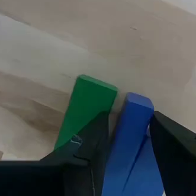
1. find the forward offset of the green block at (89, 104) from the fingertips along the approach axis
Approximately 0.6 centimetres.
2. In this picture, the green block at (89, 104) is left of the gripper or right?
Left.
